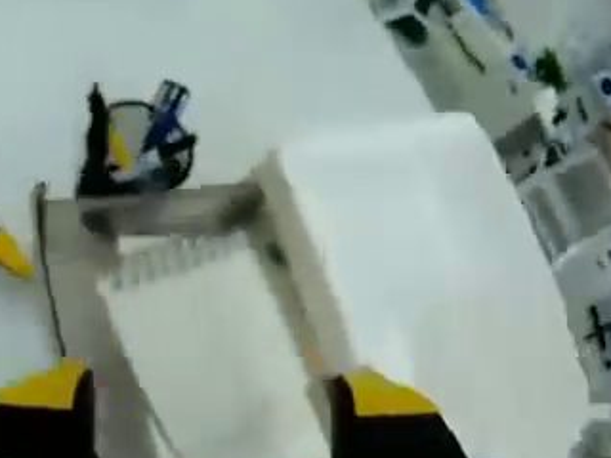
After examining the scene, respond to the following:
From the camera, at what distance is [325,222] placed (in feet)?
0.573

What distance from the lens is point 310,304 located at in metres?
0.177

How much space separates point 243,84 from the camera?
540 millimetres

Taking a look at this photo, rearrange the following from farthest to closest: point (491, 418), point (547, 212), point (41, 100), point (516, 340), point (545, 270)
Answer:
point (547, 212)
point (41, 100)
point (545, 270)
point (516, 340)
point (491, 418)

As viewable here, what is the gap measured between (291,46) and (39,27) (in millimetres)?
425

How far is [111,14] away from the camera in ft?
1.453

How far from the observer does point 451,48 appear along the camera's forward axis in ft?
9.361

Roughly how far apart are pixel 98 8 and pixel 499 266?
54.5 centimetres

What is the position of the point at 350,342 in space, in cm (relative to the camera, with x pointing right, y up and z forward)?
(1.9, -4.6, 16.1)

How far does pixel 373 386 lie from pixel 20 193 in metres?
0.343

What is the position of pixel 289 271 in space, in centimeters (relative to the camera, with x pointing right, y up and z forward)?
(-0.8, -2.1, 19.7)

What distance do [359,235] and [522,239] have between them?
0.133 meters

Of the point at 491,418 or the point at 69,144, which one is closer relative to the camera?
the point at 491,418

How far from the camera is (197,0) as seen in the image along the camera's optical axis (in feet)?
1.847

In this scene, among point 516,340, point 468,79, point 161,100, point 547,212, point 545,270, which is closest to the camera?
point 516,340

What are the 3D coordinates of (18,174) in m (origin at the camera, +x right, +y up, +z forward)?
(-0.262, 0.046, 0.302)

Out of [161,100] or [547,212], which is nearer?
[161,100]

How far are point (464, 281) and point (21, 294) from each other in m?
0.323

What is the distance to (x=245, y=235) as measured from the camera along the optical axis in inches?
7.91

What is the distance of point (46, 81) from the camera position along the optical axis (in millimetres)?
352

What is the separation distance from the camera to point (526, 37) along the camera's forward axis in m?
3.999

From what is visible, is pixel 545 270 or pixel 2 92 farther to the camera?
pixel 2 92

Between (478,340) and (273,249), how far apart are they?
0.385 feet
